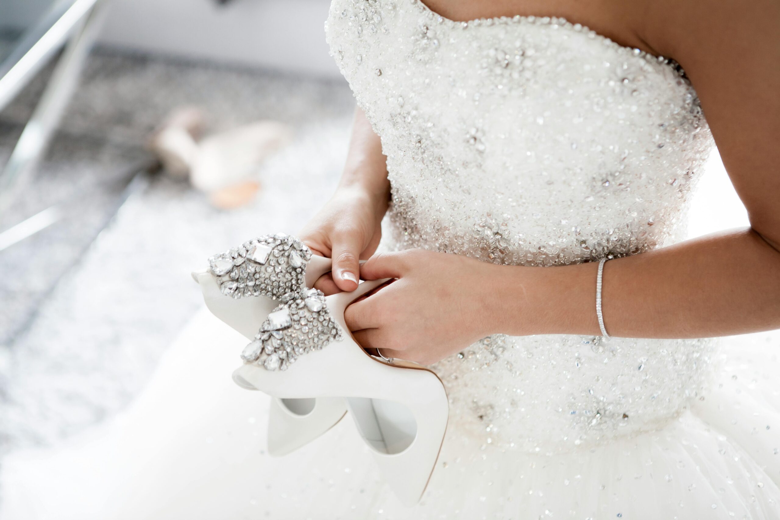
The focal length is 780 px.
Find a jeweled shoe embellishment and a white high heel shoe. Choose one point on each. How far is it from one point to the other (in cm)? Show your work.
Jeweled shoe embellishment: pixel (262, 267), depth ~ 61.0 cm
White high heel shoe: pixel (356, 376), depth ~ 61.9 cm
Gap across the image ~ 11.3 cm
Depth gap = 61.9 - 61.0 = 0.9 cm
Straight-line distance = sqrt(gap across the image**2 + depth gap**2) = sqrt(11.3**2 + 0.9**2) = 11.3 cm
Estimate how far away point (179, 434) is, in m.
0.783
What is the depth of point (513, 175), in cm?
61.4
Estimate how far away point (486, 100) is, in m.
0.591
